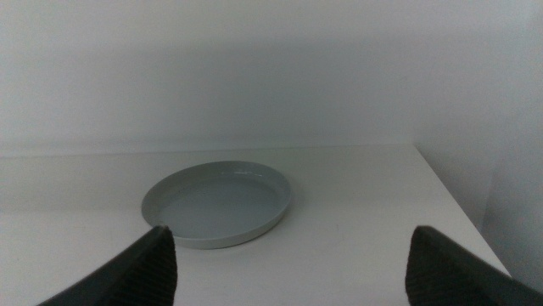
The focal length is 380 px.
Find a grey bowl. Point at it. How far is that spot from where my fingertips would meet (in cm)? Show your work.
Where the fingertips would meet: at (293, 254), depth ≈ 11.9 cm
Grey bowl: at (219, 204), depth ≈ 49.3 cm
Forward = object depth - fingertip depth = 49.3 - 11.9 = 37.4 cm
Right of the fingertips ≈ -7.4 cm
Down from the fingertips ≈ 3.6 cm
Straight-line distance = sqrt(forward^2 + right^2 + down^2) = sqrt(37.4^2 + (-7.4)^2 + 3.6^2) = 38.3 cm
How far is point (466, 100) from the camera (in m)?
0.619
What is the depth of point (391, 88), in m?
0.616
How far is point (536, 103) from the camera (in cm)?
55.0
